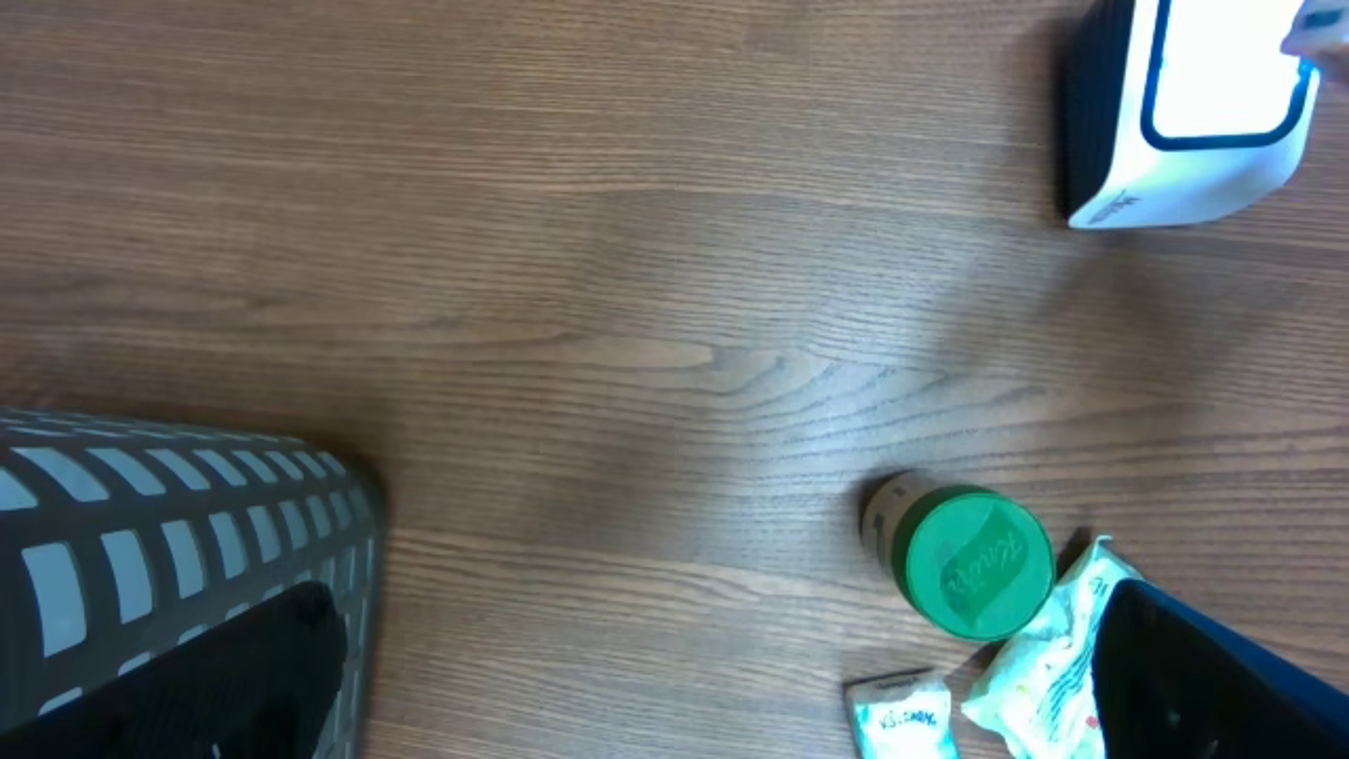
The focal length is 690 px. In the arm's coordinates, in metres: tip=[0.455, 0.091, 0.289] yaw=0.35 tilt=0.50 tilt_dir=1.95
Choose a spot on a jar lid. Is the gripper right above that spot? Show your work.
Jar lid: at (976, 559)
Where the gripper would land: (682, 463)
Error right in the picture ≈ 0.129 m
Error up in the picture ≈ -0.034 m
Picture right, in the arm's axes = (cos(yaw), sin(yaw)) = (cos(0.35), sin(0.35)) = (0.939, 0.343)
Picture up, in the arm's axes = (-sin(yaw), cos(yaw)) = (-0.343, 0.939)
Move = error right · picture right + error up · picture up = 0.129 · (0.939, 0.343) + (-0.034) · (-0.343, 0.939) = (0.133, 0.012) m
Target = tip + move = (0.455, 0.091) + (0.133, 0.012) = (0.588, 0.103) m
Length of the move = √(0.133² + 0.012²) = 0.134 m
Lined up (within 0.02 m)? 0.134 ≥ 0.02, so no
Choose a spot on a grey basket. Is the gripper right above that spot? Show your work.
Grey basket: at (171, 519)
Where the gripper would land: (682, 463)
Error right in the picture ≈ -0.150 m
Error up in the picture ≈ -0.005 m
Picture right, in the arm's axes = (cos(yaw), sin(yaw)) = (cos(0.35), sin(0.35)) = (0.939, 0.343)
Picture up, in the arm's axes = (-sin(yaw), cos(yaw)) = (-0.343, 0.939)
Move = error right · picture right + error up · picture up = -0.150 · (0.939, 0.343) + (-0.005) · (-0.343, 0.939) = (-0.139, -0.056) m
Target = tip + move = (0.455, 0.091) + (-0.139, -0.056) = (0.316, 0.035) m
Length of the move = √((-0.139)² + (-0.056)²) = 0.150 m
Lined up (within 0.02 m)? 0.150 ≥ 0.02, so no
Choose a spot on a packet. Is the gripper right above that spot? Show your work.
Packet: at (901, 703)
Where the gripper would land: (682, 463)
Error right in the picture ≈ 0.116 m
Error up in the picture ≈ -0.121 m
Picture right, in the arm's axes = (cos(yaw), sin(yaw)) = (cos(0.35), sin(0.35)) = (0.939, 0.343)
Picture up, in the arm's axes = (-sin(yaw), cos(yaw)) = (-0.343, 0.939)
Move = error right · picture right + error up · picture up = 0.116 · (0.939, 0.343) + (-0.121) · (-0.343, 0.939) = (0.150, -0.074) m
Target = tip + move = (0.455, 0.091) + (0.150, -0.074) = (0.605, 0.017) m
Length of the move = √(0.150² + (-0.074)²) = 0.167 m
Lined up (within 0.02 m)? 0.167 ≥ 0.02, so no
